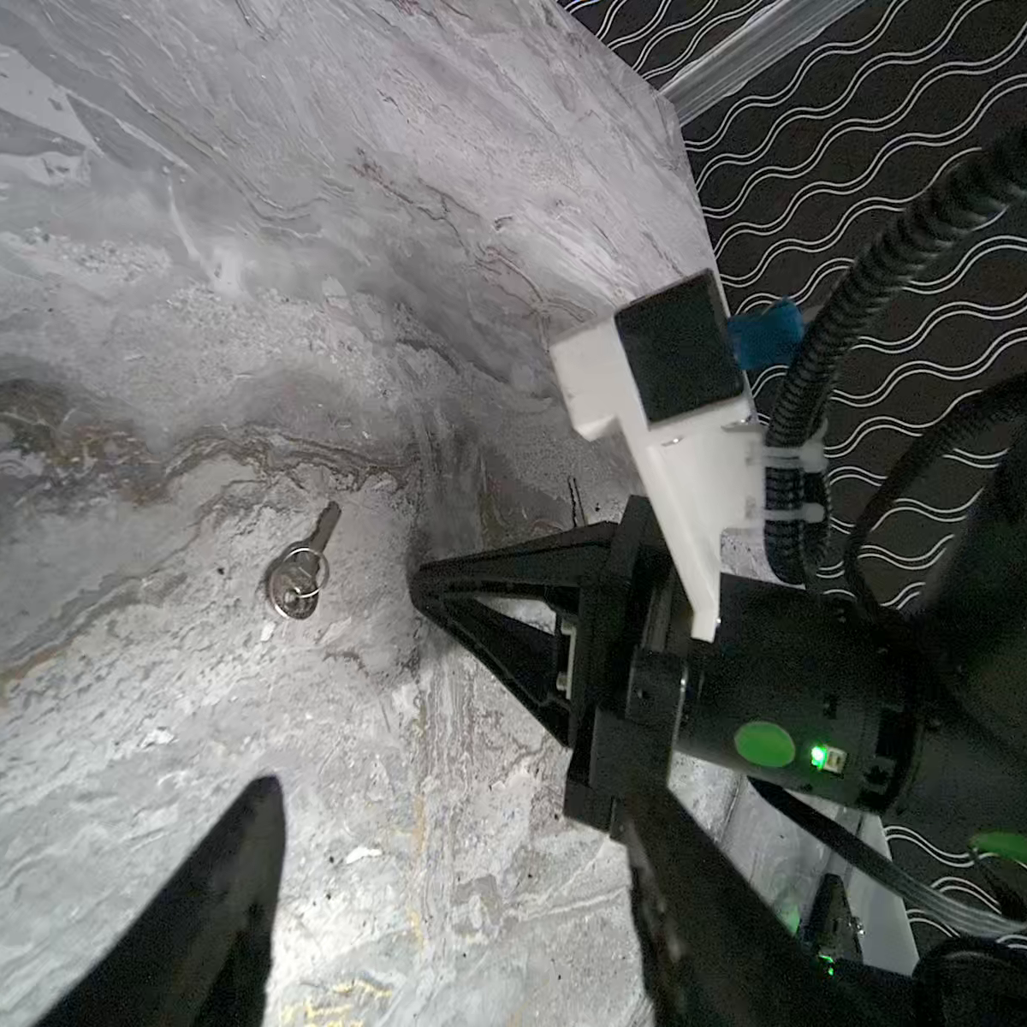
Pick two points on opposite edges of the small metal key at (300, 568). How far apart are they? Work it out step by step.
Actual size: about 4.1 cm
Endpoints: (281, 614), (330, 502)
Size in pixels = sqrt((330 - 281)^2 + (614 - 502)^2) = 122 px
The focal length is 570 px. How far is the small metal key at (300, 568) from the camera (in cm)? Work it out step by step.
Depth = focal length * actual size / size in pixels = 570 * 4.1 / 122 = 19.2 cm
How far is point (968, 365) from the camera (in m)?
0.552
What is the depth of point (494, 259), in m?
0.330
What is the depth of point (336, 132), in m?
0.259
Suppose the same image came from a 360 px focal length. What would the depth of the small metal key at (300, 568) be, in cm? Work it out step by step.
Depth = focal length * actual size / size in pixels = 360 * 4.1 / 122 = 12.1 cm
